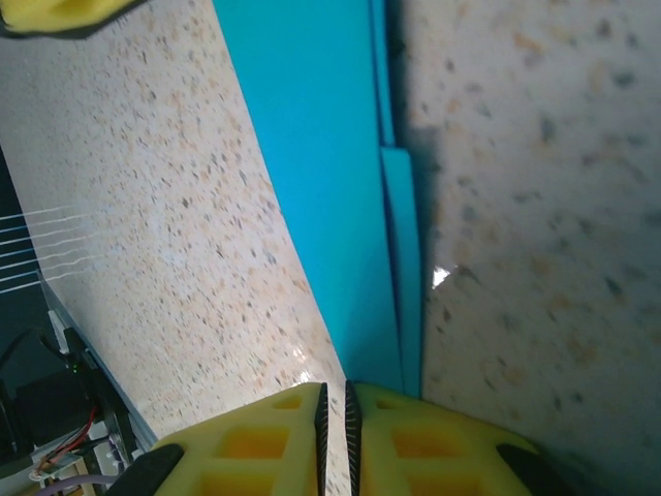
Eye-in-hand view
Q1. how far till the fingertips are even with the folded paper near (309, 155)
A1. 1.3 cm.

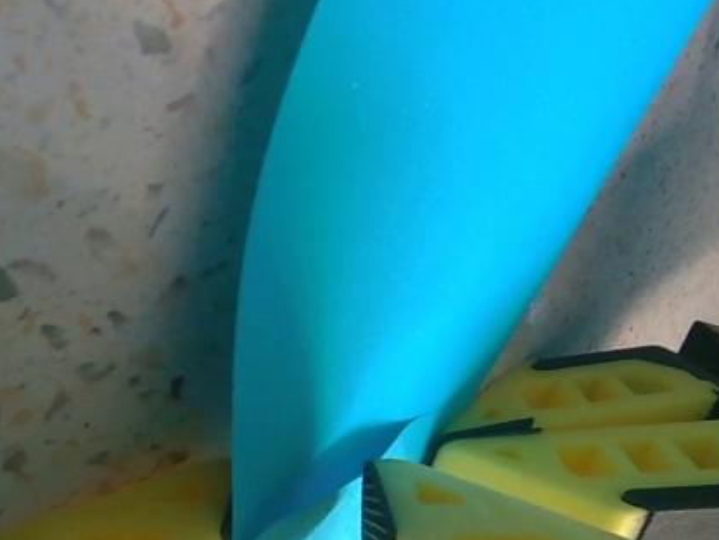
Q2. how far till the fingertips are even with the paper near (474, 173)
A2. 3.2 cm.

